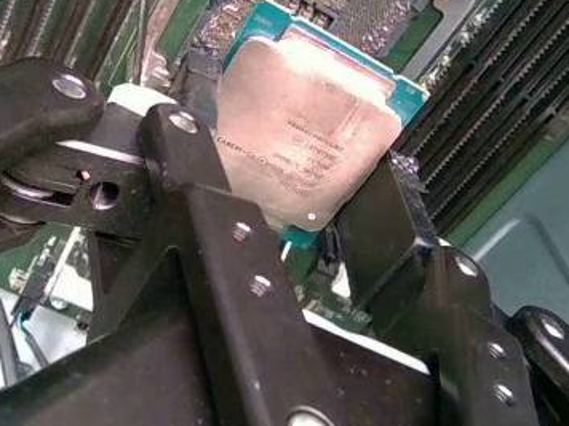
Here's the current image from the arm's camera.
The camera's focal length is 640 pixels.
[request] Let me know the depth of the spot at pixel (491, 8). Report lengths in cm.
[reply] about 17.6 cm
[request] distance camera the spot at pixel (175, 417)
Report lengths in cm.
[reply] about 6.3 cm
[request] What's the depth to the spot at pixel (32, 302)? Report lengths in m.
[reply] about 0.225 m
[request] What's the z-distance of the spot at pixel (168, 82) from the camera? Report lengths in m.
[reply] about 0.184 m
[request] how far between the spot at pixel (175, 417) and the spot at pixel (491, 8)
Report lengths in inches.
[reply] about 6.0 in
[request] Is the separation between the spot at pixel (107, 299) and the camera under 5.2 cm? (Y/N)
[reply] N
